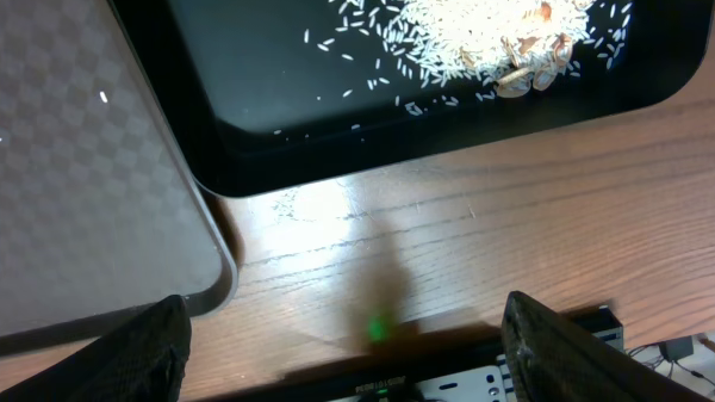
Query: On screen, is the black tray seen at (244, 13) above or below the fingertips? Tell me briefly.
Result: In the photo, the black tray seen at (244, 13) is above the fingertips.
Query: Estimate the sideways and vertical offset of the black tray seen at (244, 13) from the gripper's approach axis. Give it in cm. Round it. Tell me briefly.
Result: Shift 5 centimetres left and 7 centimetres up.
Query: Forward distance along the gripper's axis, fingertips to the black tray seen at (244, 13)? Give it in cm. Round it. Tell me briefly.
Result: Approximately 16 centimetres.
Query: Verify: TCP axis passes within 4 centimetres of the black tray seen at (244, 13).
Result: no
